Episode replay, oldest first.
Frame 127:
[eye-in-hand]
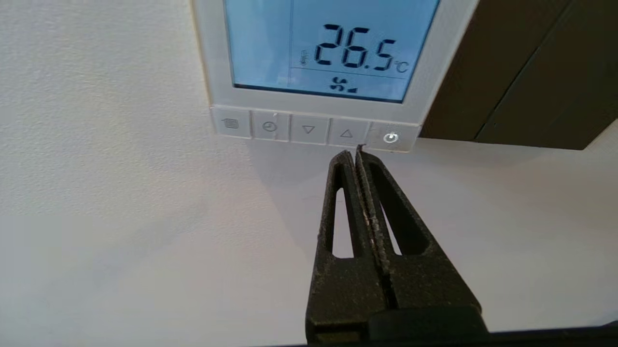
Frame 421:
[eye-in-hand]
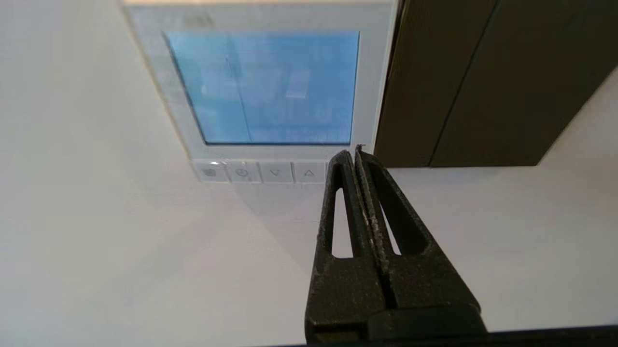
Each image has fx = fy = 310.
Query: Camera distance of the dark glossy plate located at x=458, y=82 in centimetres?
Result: 12.1
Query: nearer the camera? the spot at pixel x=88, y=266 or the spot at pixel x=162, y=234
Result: spot at pixel x=162, y=234
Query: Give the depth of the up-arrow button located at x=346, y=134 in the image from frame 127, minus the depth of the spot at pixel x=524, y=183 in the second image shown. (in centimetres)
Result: -4.8
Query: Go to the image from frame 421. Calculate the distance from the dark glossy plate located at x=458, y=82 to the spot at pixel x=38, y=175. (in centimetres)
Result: 24.3
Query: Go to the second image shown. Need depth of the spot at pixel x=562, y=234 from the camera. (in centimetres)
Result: 22.6
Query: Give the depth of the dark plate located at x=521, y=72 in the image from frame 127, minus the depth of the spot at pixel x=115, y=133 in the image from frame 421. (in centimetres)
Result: -4.6
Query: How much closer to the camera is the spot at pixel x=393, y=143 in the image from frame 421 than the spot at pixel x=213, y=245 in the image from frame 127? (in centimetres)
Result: 10.8
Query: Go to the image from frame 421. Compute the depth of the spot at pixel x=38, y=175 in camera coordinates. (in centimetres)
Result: 19.3
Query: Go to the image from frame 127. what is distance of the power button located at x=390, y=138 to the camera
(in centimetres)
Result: 13.7
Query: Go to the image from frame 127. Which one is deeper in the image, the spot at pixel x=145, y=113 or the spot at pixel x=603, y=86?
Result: spot at pixel x=145, y=113
